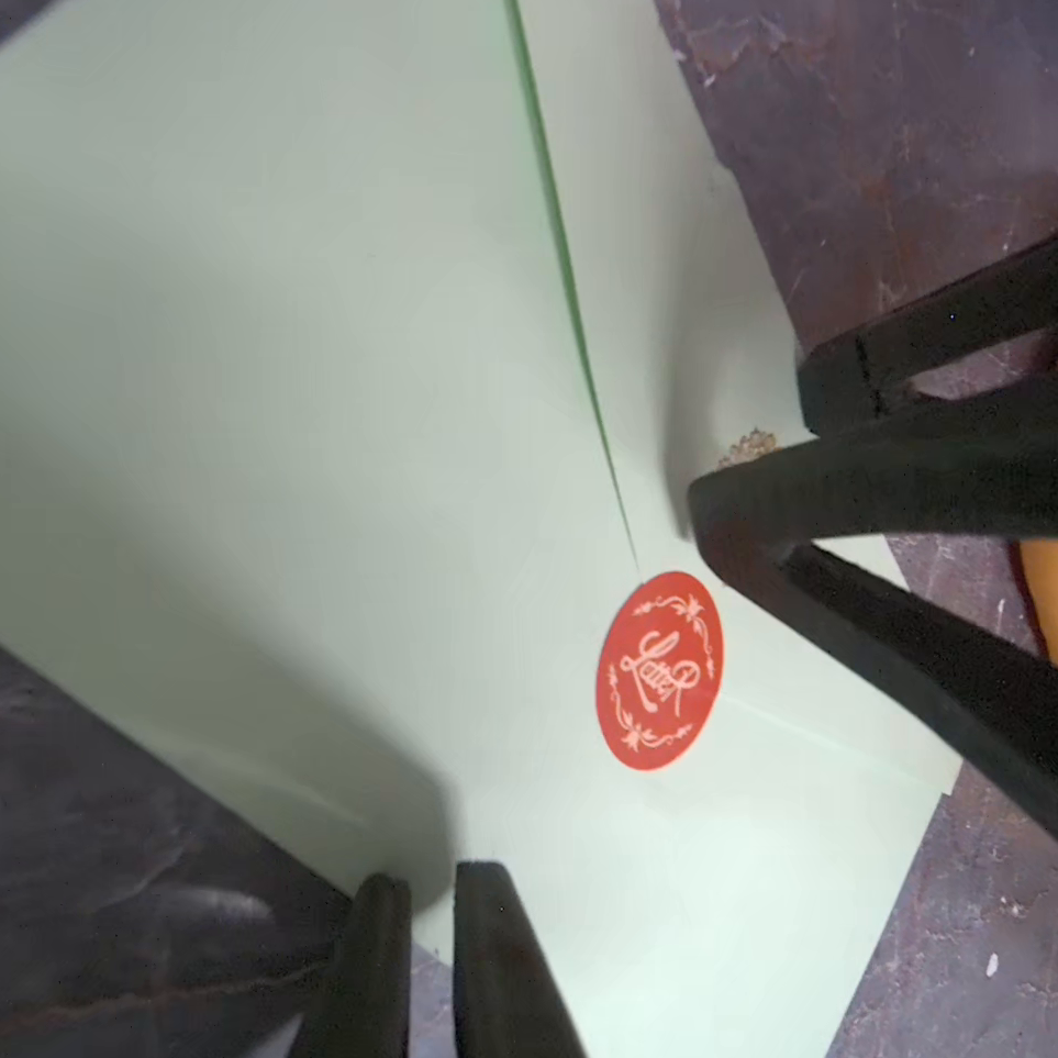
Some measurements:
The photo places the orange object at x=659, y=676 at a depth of 11.5 centimeters.
